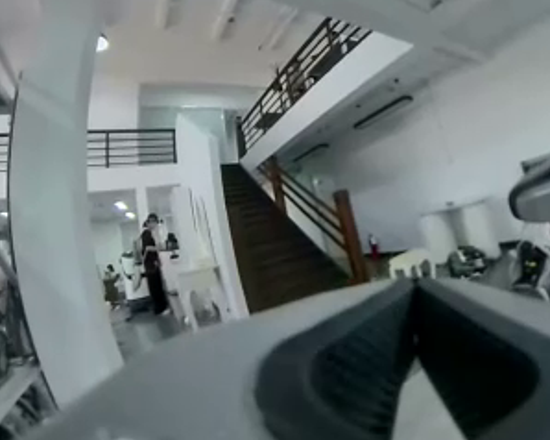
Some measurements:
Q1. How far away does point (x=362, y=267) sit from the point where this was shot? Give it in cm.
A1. 382.0

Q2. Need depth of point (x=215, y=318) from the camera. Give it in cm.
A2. 404.2

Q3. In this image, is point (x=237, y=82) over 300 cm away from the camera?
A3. Yes

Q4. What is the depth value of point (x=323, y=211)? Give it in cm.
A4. 459.7

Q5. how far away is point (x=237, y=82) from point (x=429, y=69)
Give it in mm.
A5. 5308

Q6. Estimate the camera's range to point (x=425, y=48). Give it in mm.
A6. 2112

